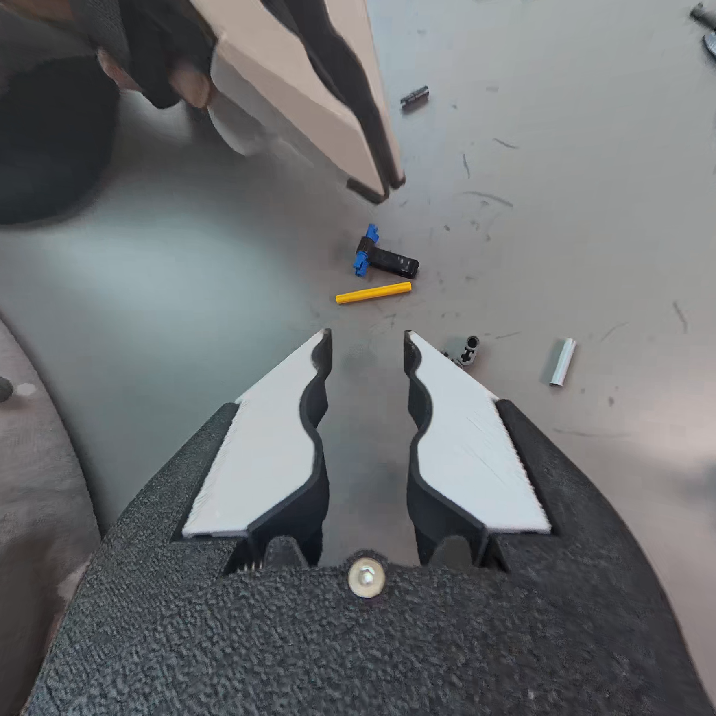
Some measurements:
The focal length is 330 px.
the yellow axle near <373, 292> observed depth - 17 cm
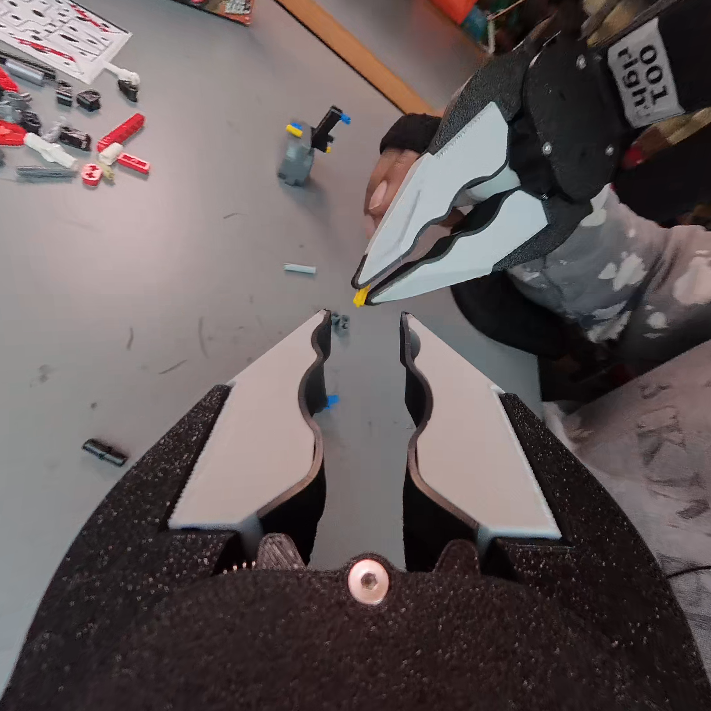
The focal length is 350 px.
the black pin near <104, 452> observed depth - 14 cm
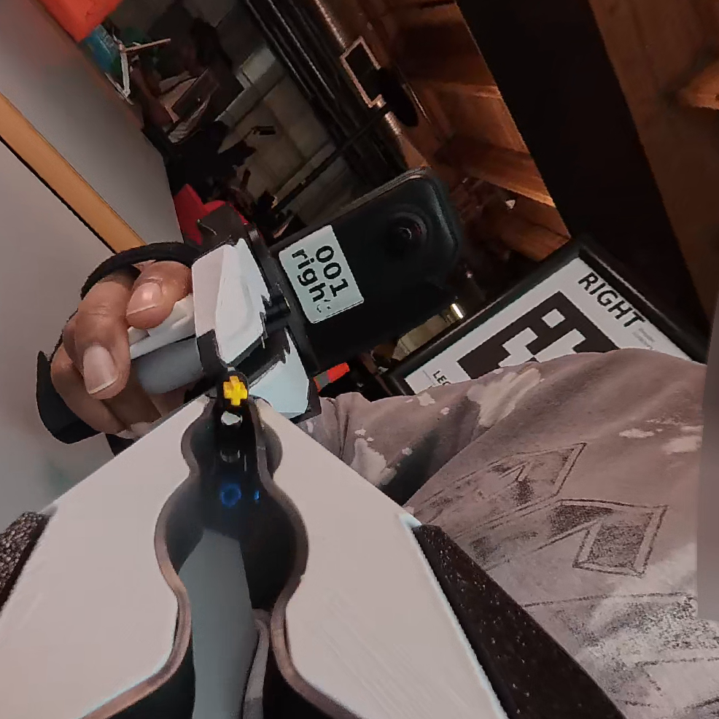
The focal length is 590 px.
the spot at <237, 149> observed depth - 447 cm
